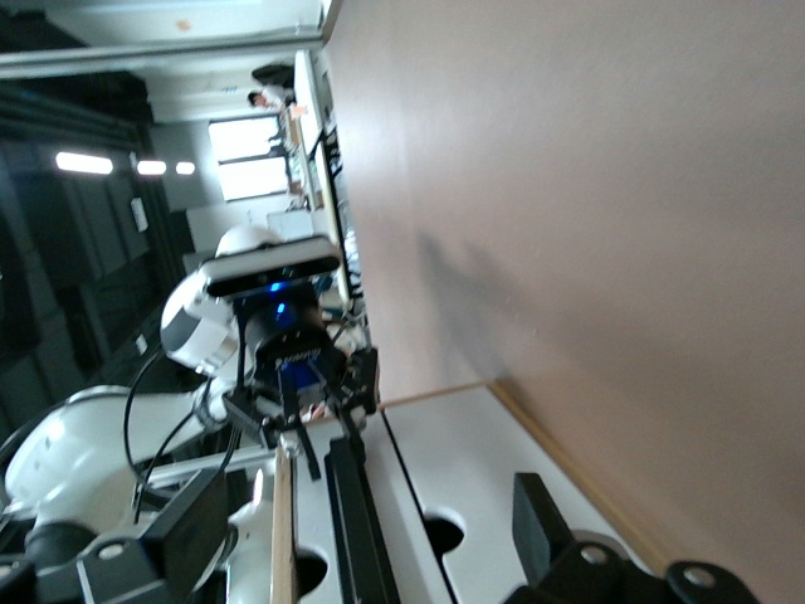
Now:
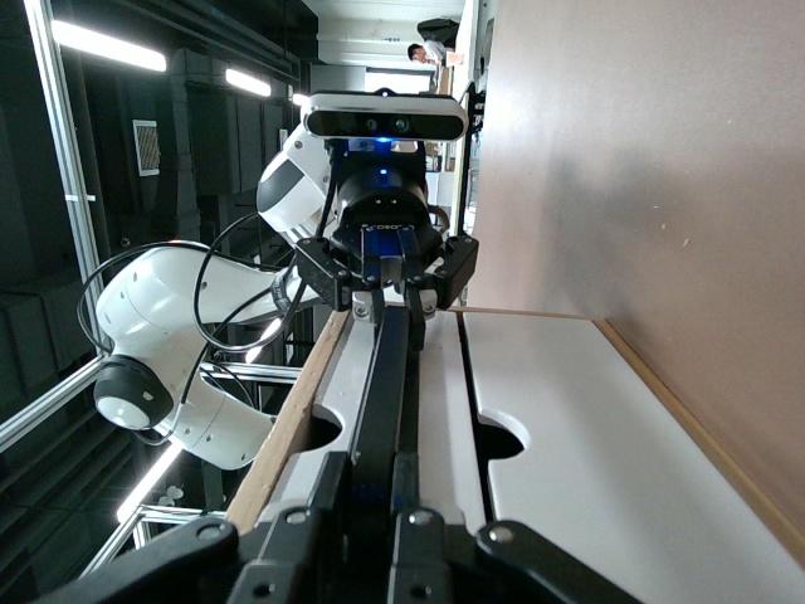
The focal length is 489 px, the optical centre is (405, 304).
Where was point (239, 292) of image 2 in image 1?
[163, 424]
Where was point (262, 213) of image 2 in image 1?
[174, 354]
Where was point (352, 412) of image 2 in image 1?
[330, 545]
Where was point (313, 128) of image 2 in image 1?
[212, 292]
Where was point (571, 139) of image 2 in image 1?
[430, 223]
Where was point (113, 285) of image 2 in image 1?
[23, 455]
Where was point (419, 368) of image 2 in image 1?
[367, 485]
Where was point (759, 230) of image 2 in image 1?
[576, 333]
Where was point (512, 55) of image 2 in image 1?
[358, 130]
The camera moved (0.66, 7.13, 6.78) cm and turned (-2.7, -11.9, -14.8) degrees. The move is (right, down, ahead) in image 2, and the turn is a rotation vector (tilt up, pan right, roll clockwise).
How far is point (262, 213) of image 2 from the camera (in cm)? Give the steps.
Same point in image 1: (174, 354)
Lens distortion: small
Corrected for the turn = (174, 354) rotated by (2.7, 11.9, 14.8) degrees = (286, 285)
Parallax in y = 285 - 213 = 72 px
Pixels from centre = 285 - 304 = -19 px
Depth = (focal length × move down - pixels from centre × move ahead) / parallax = (489 × 7.13 - (-19) × 6.78) / 72 = (3486.57 - (-128.82)) / 72 = 3615.39 / 72 = 50.2 cm
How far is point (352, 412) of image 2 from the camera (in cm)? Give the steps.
Same point in image 1: (330, 545)
Lens distortion: small
Corrected for the turn = (330, 545) rotated by (2.7, 11.9, 14.8) degrees = (378, 499)
Parallax in y = 499 - 412 = 87 px
Pixels from centre = 499 - 304 = 195 px
Depth = (focal length × move down - pixels from centre × move ahead) / parallax = (489 × 7.13 - 195 × 6.78) / 87 = (3486.57 - 1322.1) / 87 = 2164.47 / 87 = 24.9 cm
